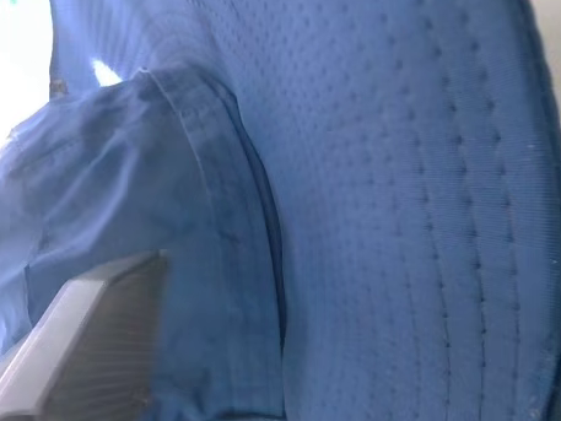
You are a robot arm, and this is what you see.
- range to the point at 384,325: 8.4 cm
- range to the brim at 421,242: 7.3 cm
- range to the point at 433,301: 7.2 cm
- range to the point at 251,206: 15.0 cm
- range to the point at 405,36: 6.7 cm
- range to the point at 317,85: 9.3 cm
